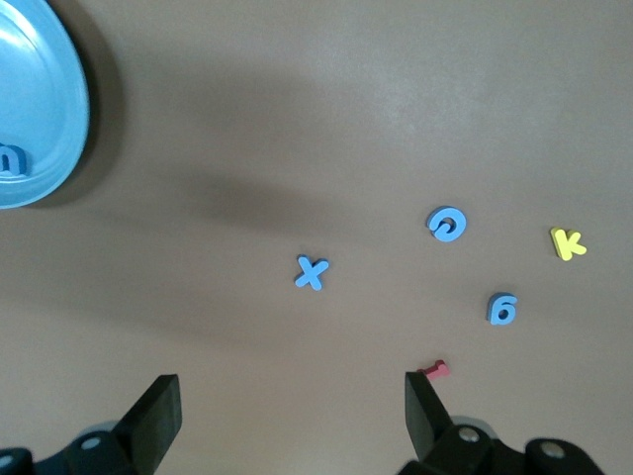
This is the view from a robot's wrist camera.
Input: Tell me the along-axis distance from the gripper's tips to the blue plate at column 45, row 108.
(A) 6.7 inches
(B) 1.9 inches
(C) 1.0 inches
(D) 3.6 inches
Output: A
Input: In the left-right direction, how far is the blue plate from the fingers?
(A) 8.5 inches to the right
(B) 8.5 inches to the left
Output: B
Input: Using the camera on the wrist, should the hand be nudged up or down to point right at the blue plate?
(A) down
(B) up
Output: B
